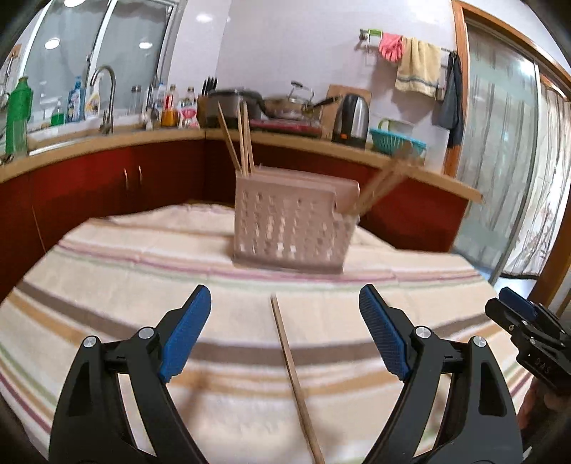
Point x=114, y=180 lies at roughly 55.7 cm from the camera.
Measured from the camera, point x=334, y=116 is 108.4 cm away.
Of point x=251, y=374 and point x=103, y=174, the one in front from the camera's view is point x=251, y=374.
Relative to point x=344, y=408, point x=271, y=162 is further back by 64.5 cm.
